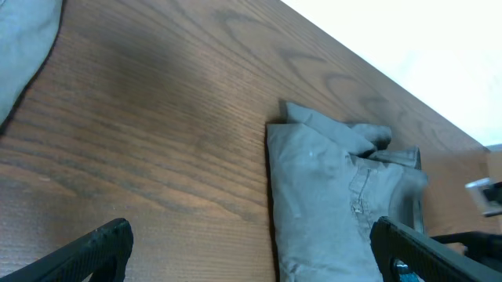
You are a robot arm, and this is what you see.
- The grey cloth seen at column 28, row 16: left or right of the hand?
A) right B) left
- B) left
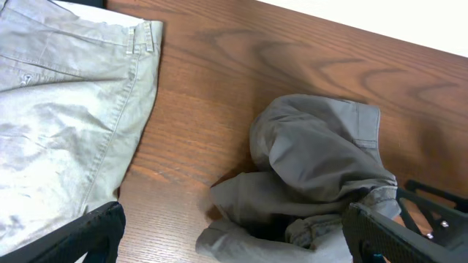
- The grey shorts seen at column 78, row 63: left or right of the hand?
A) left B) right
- A) left
